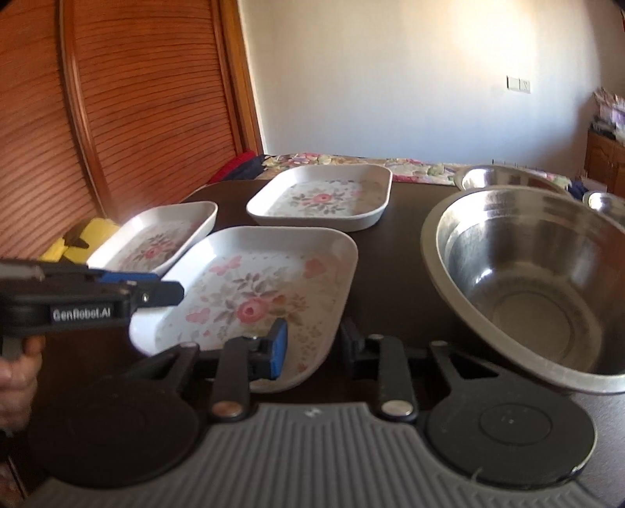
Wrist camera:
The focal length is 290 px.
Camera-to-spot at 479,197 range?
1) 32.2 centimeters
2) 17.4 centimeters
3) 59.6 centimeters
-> 2
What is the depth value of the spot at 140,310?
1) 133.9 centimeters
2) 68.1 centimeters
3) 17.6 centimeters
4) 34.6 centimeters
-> 3
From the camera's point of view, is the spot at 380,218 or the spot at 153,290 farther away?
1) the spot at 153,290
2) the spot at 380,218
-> 2
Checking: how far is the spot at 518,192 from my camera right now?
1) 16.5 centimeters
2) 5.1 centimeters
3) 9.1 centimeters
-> 1
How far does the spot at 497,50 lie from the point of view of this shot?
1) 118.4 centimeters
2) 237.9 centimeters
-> 1
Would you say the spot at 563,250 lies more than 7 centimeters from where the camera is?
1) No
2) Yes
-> 2
